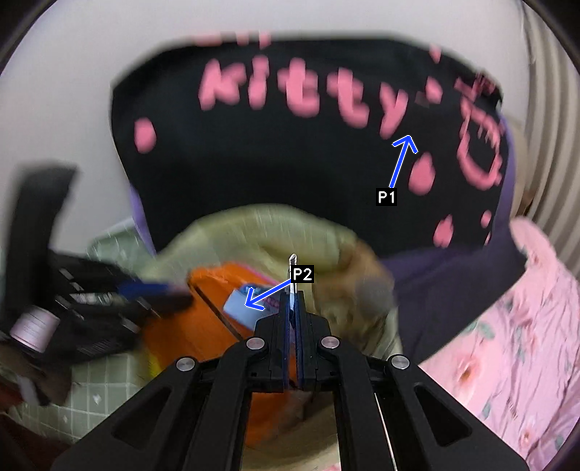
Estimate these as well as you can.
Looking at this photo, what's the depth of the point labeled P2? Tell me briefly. Around 15.7 centimeters.
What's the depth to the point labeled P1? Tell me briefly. Looks like 27.2 centimeters.
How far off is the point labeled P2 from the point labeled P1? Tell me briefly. Straight line: 31.3 centimeters.
